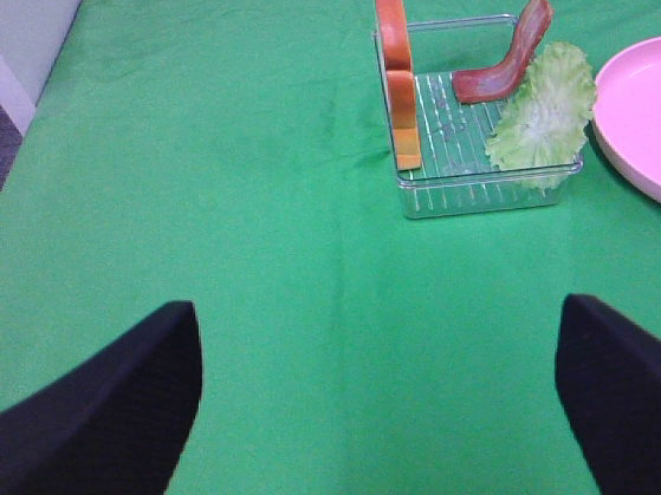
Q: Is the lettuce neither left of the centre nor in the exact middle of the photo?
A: Yes
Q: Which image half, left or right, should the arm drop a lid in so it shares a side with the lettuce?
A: Right
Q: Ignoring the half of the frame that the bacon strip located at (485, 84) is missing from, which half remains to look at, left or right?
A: Right
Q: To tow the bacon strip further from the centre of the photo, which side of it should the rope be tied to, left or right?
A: Right
